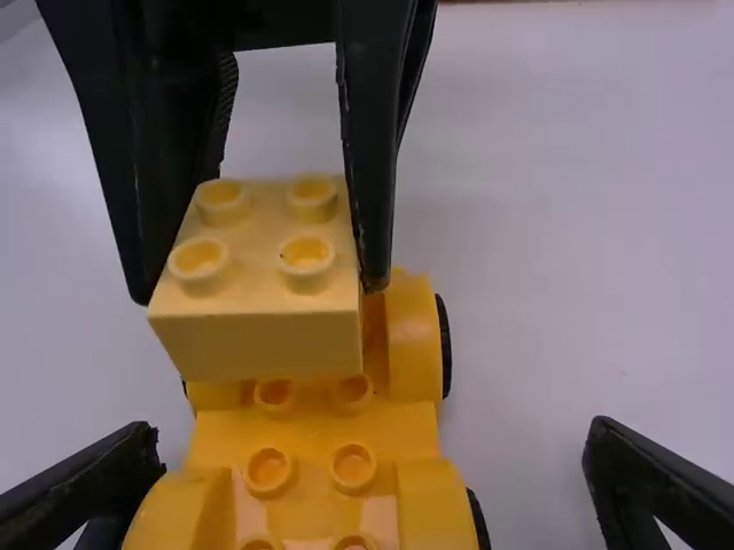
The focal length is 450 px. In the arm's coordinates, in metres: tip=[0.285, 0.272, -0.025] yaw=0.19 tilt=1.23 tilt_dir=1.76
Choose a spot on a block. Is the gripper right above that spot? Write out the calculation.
Block: at (256, 298)
Spot straight below the gripper: (371, 445)
Offset right in the image ≈ -0.017 m
Offset up in the image ≈ 0.004 m
Image right, in the arm's axes = (cos(yaw), sin(yaw)) = (cos(0.19), sin(0.19)) = (0.982, 0.189)
Image up, in the arm's axes = (-sin(yaw), cos(yaw)) = (-0.189, 0.982)
Move = offset right × image right + offset up × image up = -0.017 × (0.982, 0.189) + 0.004 × (-0.189, 0.982) = (-0.017, 0.001) m
Target = tip + move = (0.285, 0.272) + (-0.017, 0.001) = (0.268, 0.273) m
Length of the move = √((-0.017)² + 0.001²) = 0.017 m
Lined up (within 0.02 m)? 0.017 < 0.02, so yes
